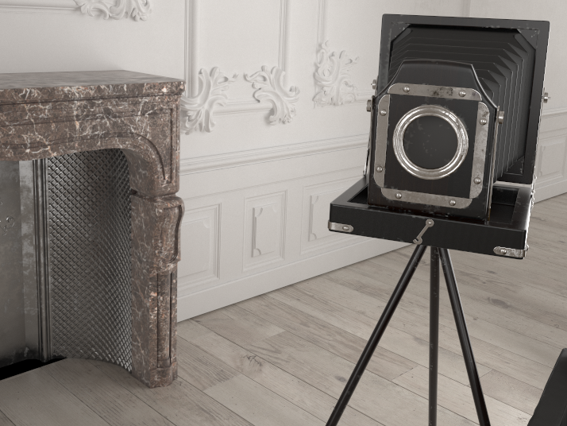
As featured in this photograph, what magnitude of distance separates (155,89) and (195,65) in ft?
2.26

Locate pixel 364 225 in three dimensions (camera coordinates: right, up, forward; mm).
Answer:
(217, -32, 1873)

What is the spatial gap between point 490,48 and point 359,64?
2117mm

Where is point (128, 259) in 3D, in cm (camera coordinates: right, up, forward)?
(-63, -19, 289)

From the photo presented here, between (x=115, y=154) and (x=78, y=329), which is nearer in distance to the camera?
(x=115, y=154)

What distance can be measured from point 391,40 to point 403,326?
1.80 metres

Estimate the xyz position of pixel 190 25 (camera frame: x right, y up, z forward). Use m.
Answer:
(-0.42, 0.85, 3.15)

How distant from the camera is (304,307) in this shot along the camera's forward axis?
3736 millimetres

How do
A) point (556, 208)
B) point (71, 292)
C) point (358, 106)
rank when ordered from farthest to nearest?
point (556, 208)
point (358, 106)
point (71, 292)

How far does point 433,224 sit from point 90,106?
1.28 m

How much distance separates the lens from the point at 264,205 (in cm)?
375

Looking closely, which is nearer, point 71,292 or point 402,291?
point 402,291

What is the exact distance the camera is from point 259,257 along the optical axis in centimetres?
382

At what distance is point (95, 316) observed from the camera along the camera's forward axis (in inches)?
121

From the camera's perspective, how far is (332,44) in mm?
3841

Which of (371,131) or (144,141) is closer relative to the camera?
(371,131)

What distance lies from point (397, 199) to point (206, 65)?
67.9 inches

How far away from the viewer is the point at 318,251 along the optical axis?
4.14 metres

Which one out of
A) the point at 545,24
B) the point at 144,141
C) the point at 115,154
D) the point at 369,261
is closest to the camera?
the point at 545,24

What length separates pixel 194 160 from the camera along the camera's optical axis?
3.34 m

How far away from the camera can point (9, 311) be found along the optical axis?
301cm

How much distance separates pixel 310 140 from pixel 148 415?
1.77 meters

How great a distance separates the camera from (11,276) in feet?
9.77
